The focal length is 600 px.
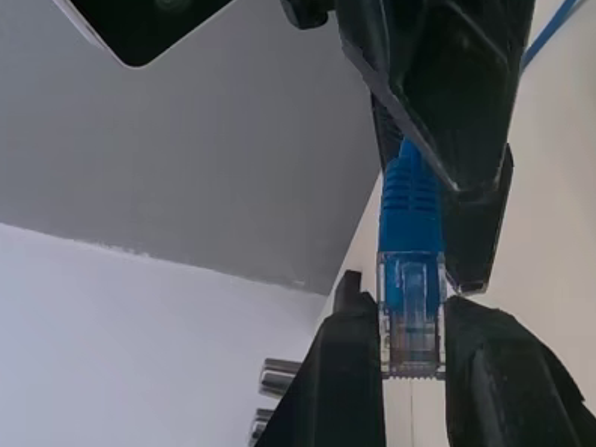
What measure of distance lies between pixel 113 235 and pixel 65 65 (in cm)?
24.5

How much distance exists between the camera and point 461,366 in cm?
7.9

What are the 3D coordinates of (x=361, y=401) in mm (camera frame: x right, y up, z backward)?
(7, -20, -66)

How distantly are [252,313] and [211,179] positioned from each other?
0.631ft

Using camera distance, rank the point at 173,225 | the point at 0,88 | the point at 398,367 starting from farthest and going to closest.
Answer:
the point at 173,225
the point at 0,88
the point at 398,367

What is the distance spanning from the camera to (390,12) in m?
0.07

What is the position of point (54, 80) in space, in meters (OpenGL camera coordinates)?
(-0.263, 0.155, -0.689)

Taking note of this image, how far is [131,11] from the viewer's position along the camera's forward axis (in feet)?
0.50

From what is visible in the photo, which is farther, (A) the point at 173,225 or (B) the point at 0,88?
(A) the point at 173,225

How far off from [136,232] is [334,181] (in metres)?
0.28

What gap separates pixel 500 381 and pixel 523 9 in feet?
0.16

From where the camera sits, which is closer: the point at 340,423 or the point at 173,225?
the point at 340,423

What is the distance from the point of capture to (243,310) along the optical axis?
818 millimetres

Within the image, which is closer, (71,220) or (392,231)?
(392,231)

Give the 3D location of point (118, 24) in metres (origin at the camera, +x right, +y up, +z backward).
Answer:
(-0.043, 0.048, -0.152)

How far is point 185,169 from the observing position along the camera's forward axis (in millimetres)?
752

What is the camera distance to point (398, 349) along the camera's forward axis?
92mm

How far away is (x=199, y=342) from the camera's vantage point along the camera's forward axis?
763 mm

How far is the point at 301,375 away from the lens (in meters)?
0.07

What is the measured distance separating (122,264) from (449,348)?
795 millimetres

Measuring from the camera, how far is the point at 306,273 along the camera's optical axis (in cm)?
84.0

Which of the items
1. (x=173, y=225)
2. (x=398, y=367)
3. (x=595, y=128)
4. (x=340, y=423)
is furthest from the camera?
(x=173, y=225)
